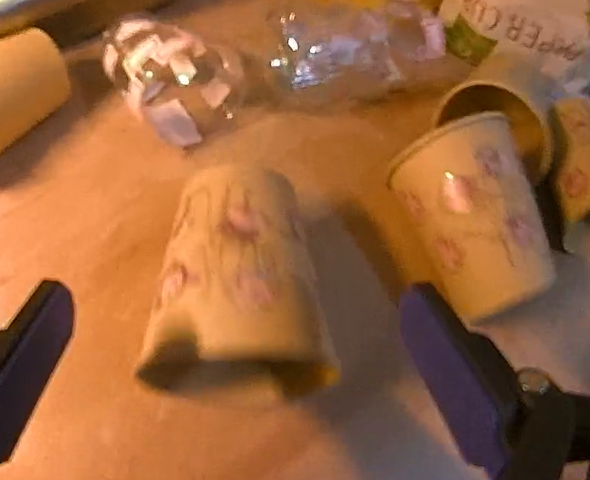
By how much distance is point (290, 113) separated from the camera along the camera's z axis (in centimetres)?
26.6

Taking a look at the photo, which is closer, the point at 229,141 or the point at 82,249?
the point at 82,249

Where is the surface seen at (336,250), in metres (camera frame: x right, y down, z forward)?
(0.021, 0.006, 0.228)

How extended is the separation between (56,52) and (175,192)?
0.104m

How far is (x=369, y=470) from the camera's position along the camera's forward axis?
179 millimetres

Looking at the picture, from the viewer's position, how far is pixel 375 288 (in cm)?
22.2

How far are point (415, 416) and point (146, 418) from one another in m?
0.119

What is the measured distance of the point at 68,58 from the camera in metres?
0.259

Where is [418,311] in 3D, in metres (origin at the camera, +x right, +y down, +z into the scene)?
(0.032, 0.019, 0.112)

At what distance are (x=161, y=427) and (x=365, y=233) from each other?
13.8 centimetres

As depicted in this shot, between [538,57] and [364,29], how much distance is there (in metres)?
0.159

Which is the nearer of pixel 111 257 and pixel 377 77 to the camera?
pixel 111 257

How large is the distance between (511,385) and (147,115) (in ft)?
0.662

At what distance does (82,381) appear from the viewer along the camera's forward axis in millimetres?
174

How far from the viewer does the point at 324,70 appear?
23.3cm

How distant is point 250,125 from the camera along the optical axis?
0.257m

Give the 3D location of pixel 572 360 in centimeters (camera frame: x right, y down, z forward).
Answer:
(16.2, 7.5, 21.8)

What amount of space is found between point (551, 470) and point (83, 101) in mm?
281

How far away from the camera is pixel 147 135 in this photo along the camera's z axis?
24.1 centimetres

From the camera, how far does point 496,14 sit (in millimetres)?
276

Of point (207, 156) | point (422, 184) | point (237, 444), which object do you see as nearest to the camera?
point (237, 444)

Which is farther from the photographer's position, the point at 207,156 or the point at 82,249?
the point at 207,156

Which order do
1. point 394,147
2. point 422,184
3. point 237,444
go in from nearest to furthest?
point 237,444
point 422,184
point 394,147
